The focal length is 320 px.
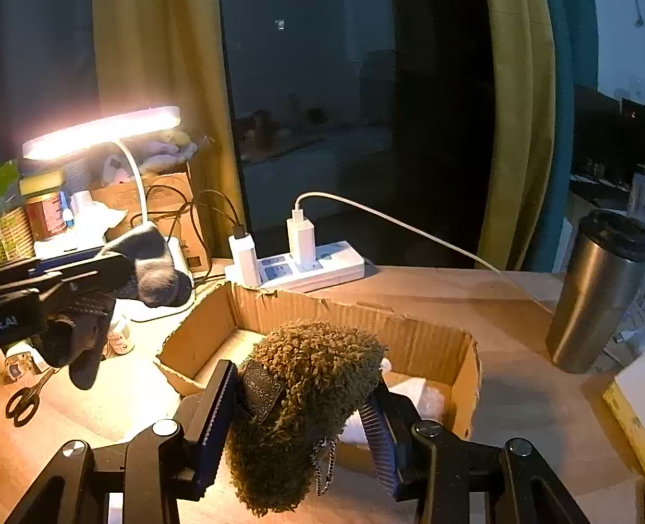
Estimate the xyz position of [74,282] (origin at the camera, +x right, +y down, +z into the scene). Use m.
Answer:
(-0.127, 0.008, 0.129)

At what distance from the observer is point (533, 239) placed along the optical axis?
826 mm

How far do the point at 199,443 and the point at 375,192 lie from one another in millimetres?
858

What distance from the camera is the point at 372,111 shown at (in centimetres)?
78.6

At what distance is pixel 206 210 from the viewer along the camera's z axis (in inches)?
19.48

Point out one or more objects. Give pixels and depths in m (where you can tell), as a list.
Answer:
- steel tumbler (597, 291)
- open cardboard box (410, 343): 0.279 m
- brown fuzzy plush pouch (300, 389): 0.093 m
- power strip (311, 265): 0.440 m

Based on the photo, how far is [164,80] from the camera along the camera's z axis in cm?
45.9

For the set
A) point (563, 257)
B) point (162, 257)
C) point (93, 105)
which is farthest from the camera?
point (563, 257)

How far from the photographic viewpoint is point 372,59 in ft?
2.411

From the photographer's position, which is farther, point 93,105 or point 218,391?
point 93,105

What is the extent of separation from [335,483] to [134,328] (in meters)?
0.322

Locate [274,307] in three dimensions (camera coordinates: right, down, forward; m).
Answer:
(-0.050, 0.047, 0.329)

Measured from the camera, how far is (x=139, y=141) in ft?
1.362

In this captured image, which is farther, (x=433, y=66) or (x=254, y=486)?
(x=433, y=66)

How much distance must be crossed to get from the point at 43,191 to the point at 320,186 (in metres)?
0.640

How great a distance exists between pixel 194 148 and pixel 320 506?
1.671 feet

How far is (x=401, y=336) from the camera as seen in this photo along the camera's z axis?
0.922 feet

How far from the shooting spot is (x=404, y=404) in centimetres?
9.1
